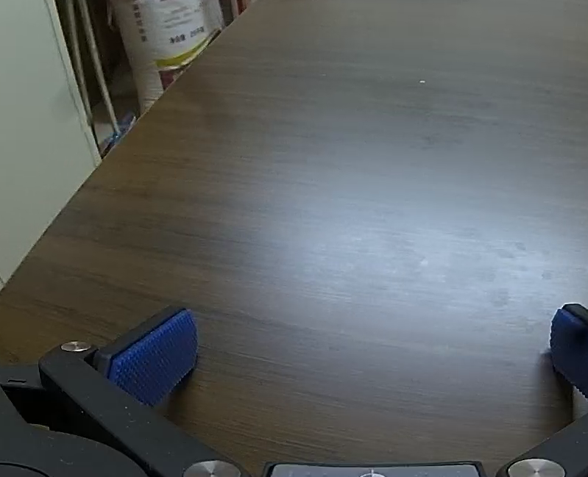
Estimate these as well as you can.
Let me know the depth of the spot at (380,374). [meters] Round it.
0.15 m.
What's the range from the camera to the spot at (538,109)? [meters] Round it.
0.23 m.
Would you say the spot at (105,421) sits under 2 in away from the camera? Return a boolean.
False
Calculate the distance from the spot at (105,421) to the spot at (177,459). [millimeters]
15 mm.
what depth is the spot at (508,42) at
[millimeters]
284 mm.
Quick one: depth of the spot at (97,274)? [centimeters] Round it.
18 cm.
